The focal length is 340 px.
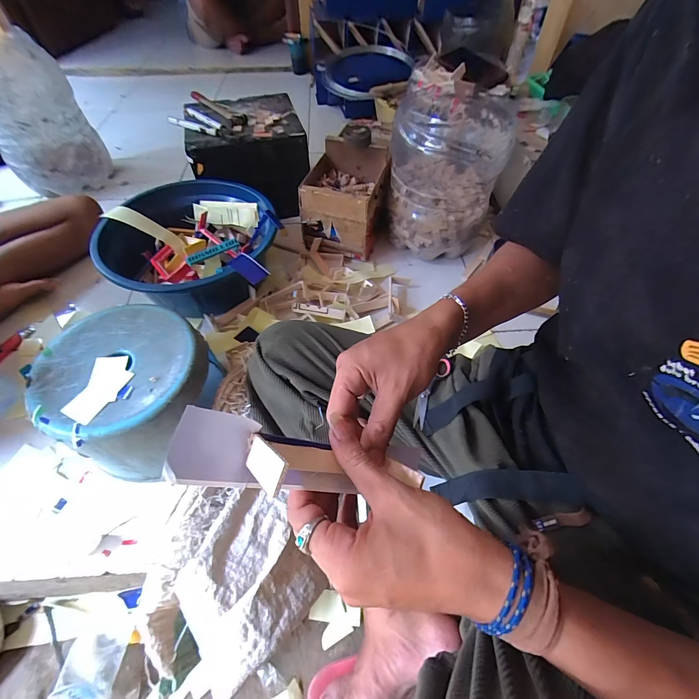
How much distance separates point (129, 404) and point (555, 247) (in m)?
0.535

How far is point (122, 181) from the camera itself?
1.020m

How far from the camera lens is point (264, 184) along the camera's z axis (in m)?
0.906

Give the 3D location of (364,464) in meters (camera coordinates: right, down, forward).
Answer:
(0.010, 0.077, 0.228)

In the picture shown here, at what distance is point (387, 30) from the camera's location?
121.9 cm

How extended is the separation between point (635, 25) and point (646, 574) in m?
0.413

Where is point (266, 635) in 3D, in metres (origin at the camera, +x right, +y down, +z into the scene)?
(-0.089, 0.305, 0.363)

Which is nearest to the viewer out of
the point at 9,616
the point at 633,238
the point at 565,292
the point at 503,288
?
the point at 633,238

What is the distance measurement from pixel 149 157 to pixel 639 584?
4.709 ft

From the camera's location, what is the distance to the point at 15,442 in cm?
57.4

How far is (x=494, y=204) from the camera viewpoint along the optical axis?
94.8cm

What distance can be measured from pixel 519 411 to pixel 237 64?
2.024m

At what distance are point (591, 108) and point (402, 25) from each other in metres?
1.430

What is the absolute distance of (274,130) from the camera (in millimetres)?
805

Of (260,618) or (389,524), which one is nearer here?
(389,524)

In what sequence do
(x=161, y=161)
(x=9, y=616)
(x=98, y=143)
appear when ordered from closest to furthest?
(x=9, y=616)
(x=98, y=143)
(x=161, y=161)

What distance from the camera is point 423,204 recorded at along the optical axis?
738mm

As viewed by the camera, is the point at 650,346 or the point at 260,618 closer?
the point at 650,346

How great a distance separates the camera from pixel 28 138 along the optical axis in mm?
821

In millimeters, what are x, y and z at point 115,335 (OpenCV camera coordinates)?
(-353, -21, 513)

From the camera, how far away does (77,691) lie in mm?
458

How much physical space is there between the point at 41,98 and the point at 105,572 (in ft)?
3.338

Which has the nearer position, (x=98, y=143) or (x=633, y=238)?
(x=633, y=238)
